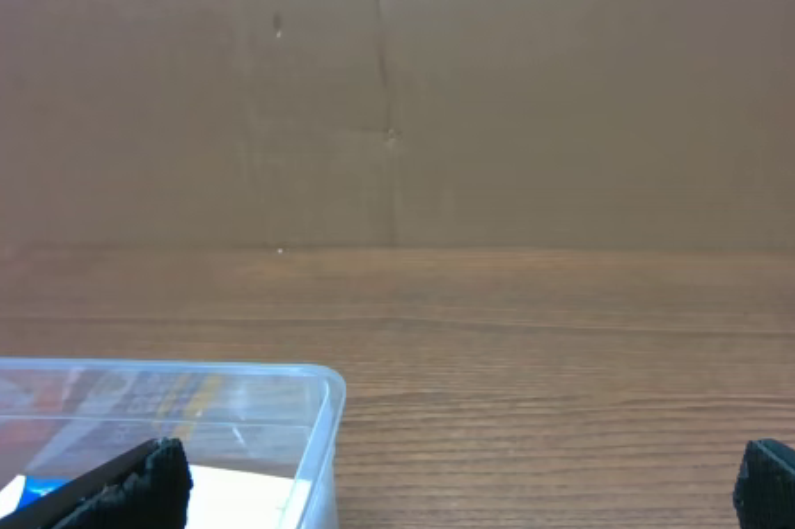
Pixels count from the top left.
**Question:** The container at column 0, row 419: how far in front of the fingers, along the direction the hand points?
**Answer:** roughly 16.3 cm

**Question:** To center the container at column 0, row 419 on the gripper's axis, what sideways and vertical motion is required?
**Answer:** 23.9 cm left; 12.9 cm down

